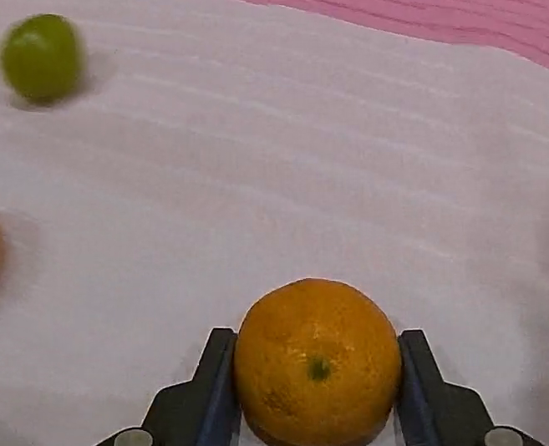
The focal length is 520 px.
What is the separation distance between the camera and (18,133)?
186 mm

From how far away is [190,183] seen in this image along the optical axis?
0.17 meters

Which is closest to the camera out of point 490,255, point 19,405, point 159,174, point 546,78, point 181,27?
point 19,405

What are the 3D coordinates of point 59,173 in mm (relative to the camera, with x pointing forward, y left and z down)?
(171, 76, -17)

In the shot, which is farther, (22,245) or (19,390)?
(22,245)

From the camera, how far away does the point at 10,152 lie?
17.9 centimetres

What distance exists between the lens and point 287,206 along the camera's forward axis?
158 millimetres

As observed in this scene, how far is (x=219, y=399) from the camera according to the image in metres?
0.10

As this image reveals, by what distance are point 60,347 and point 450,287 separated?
0.361 ft

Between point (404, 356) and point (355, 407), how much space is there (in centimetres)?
1.7

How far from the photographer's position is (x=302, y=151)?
0.17m

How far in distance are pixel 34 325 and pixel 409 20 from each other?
205 millimetres

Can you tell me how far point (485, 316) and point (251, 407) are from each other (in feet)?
0.23

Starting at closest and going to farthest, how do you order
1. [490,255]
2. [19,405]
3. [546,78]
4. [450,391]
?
1. [450,391]
2. [19,405]
3. [490,255]
4. [546,78]

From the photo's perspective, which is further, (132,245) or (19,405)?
(132,245)

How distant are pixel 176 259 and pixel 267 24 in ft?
0.43

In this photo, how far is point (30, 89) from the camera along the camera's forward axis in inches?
7.32

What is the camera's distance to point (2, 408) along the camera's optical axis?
4.66 inches

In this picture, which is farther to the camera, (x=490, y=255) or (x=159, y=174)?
(x=159, y=174)

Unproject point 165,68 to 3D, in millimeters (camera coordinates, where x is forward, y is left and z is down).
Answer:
(207, 46, -65)

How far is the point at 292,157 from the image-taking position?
171 mm

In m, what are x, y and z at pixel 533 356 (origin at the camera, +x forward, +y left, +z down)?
(0.122, -0.069, 0.036)

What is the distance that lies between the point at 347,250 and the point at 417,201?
0.097 ft
